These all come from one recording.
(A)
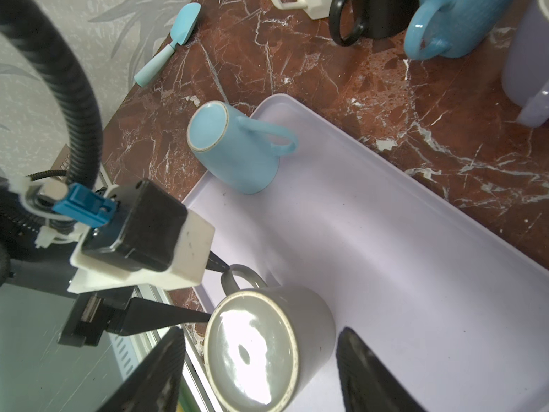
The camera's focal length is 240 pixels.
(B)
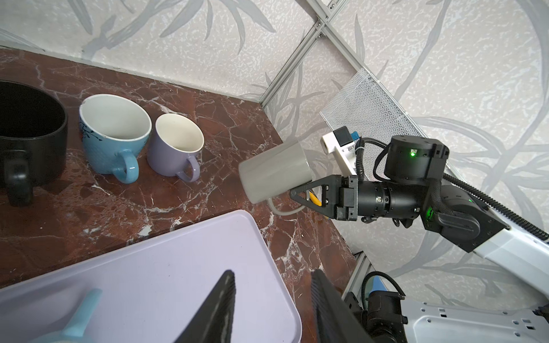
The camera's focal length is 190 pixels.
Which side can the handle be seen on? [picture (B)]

Left

